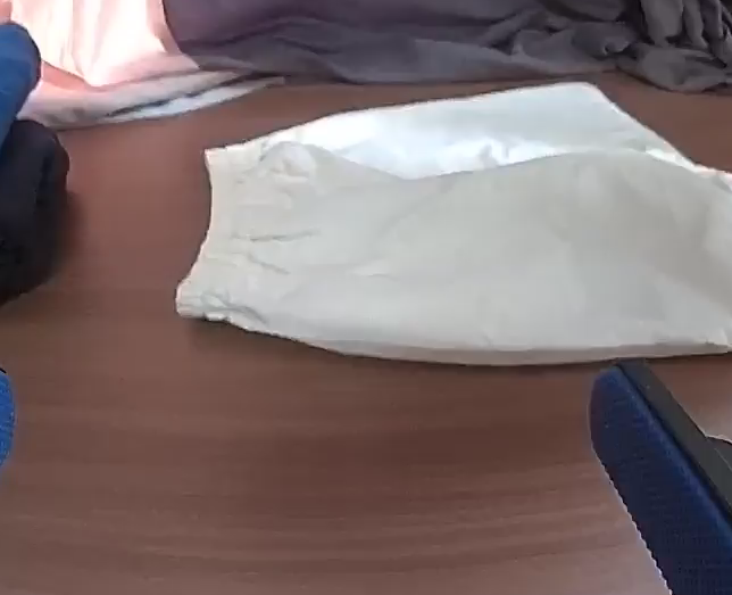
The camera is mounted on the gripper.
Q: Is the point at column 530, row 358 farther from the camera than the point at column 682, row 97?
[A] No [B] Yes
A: A
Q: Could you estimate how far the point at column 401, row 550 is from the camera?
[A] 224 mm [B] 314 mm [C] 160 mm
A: B
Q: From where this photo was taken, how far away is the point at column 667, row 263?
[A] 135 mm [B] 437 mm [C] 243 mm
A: B
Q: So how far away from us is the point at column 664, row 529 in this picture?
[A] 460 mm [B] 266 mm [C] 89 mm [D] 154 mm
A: C
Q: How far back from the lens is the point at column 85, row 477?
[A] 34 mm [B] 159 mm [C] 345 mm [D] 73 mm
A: C
